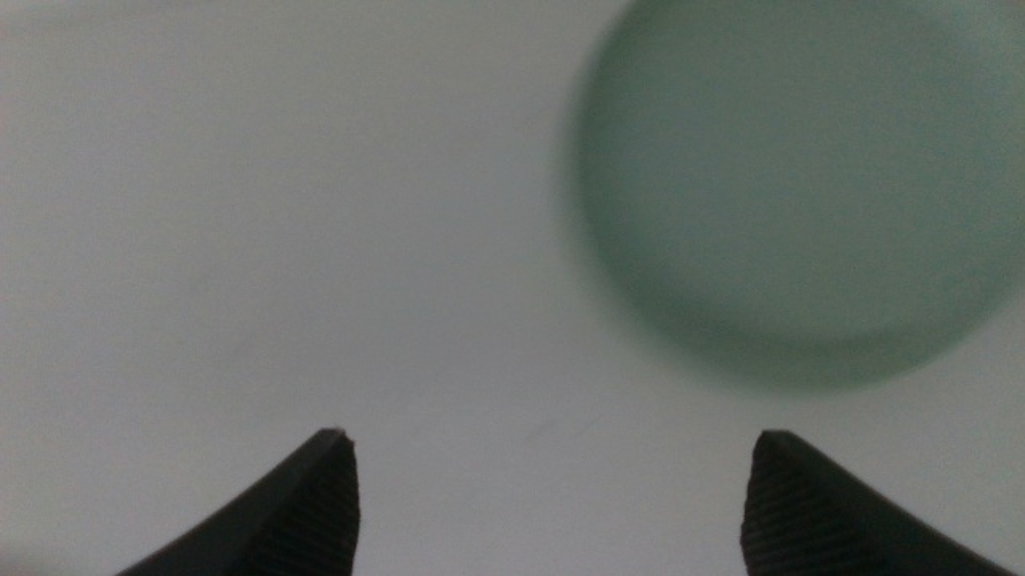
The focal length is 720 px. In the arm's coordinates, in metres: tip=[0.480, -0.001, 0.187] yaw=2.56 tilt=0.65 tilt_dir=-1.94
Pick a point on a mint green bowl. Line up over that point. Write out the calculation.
Mint green bowl: pixel (795, 183)
Going straight down, the gripper lands at: (597, 498)
Offset right in the picture ≈ 0.081 m
Offset up in the picture ≈ 0.118 m
Picture right, in the arm's axes = (cos(yaw), sin(yaw)) = (cos(2.56), sin(2.56)) = (-0.836, 0.549)
Picture up, in the arm's axes = (-sin(yaw), cos(yaw)) = (-0.549, -0.836)
Move = offset right * picture right + offset up * picture up = 0.081 * (-0.836, 0.549) + 0.118 * (-0.549, -0.836) = (-0.132, -0.054) m
Goal = tip + move = (0.480, -0.001) + (-0.132, -0.054) = (0.348, -0.055) m
Length of the move = sqrt((-0.132)^2 + (-0.054)^2) = 0.143 m
Lined up already (within 0.02 m)? 0.143 >= 0.02, so no
